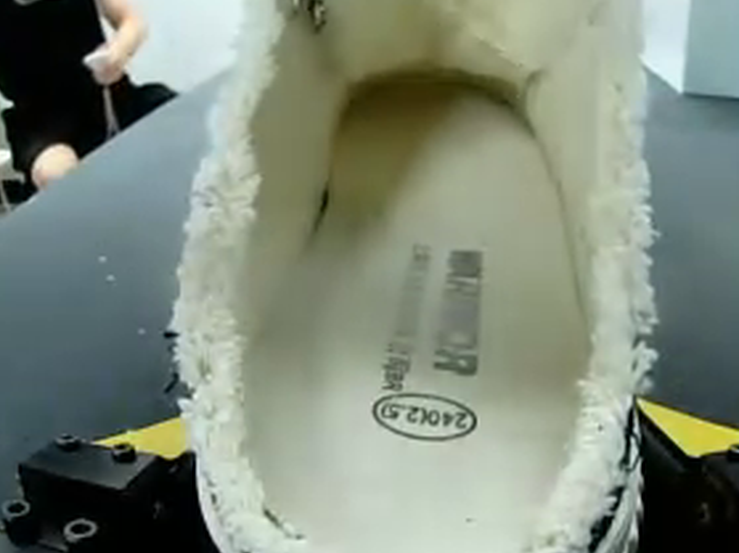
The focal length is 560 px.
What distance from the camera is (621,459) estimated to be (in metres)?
0.07

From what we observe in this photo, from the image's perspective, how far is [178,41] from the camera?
1619mm

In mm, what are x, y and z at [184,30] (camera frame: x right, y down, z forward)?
(-611, -760, 1597)

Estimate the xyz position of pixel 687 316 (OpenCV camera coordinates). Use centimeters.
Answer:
(9.4, 1.4, 14.9)

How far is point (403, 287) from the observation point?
0.12 m

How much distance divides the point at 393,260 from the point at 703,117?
0.28 metres

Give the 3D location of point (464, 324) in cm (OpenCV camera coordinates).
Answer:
(1.9, 1.0, 11.4)

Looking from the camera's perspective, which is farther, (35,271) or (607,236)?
(35,271)

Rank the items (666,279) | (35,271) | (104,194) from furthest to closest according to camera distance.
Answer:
1. (104,194)
2. (35,271)
3. (666,279)

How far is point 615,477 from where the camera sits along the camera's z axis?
0.215 feet

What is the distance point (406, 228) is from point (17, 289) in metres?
0.16

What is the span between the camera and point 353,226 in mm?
131

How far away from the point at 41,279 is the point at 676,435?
8.45 inches

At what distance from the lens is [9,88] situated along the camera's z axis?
3.581 feet

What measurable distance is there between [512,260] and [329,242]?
0.137ft

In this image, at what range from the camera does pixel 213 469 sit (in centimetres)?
7.0

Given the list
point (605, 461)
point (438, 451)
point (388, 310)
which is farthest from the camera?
point (388, 310)

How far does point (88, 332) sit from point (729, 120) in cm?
36.0

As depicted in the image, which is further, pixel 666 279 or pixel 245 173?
pixel 666 279

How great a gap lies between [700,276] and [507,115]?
8.8cm

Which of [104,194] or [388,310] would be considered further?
[104,194]

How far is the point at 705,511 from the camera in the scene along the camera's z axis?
0.225 feet

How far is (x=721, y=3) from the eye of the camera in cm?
29.5
